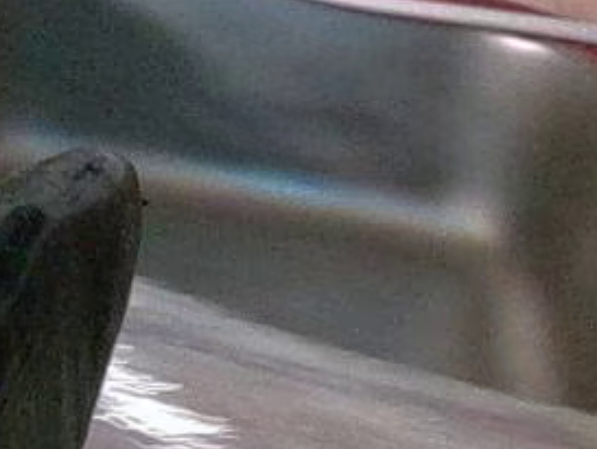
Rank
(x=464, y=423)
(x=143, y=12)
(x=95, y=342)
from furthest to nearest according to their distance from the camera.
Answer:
(x=143, y=12) > (x=464, y=423) > (x=95, y=342)

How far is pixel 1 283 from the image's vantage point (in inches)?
2.79

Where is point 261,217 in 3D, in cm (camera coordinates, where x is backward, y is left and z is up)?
(-55.6, 2.3, 0.5)

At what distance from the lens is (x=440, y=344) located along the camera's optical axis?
48.6 centimetres

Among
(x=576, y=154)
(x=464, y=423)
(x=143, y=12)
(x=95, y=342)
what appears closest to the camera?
(x=95, y=342)

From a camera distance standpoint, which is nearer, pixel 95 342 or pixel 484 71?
pixel 95 342

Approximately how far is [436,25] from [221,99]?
0.140m

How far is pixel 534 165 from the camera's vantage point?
0.499 meters

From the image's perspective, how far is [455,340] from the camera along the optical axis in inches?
19.24

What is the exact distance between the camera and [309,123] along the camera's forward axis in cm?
54.2

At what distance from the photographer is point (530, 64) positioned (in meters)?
0.487

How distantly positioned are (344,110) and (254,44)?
0.068 m

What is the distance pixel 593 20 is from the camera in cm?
50.5

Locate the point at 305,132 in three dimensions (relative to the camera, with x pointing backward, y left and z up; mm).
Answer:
(-546, -4, 58)

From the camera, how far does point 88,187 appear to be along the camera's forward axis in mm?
89

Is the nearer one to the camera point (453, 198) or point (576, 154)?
point (576, 154)

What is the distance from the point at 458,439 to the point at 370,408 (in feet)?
0.060

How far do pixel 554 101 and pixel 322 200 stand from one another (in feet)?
0.523

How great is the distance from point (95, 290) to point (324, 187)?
474 millimetres

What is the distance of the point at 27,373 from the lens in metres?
0.073

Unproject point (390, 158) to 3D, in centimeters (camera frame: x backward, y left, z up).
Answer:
(-54.7, -5.7, 4.2)

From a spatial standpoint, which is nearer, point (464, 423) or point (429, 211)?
point (464, 423)

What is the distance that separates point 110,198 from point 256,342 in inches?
4.05
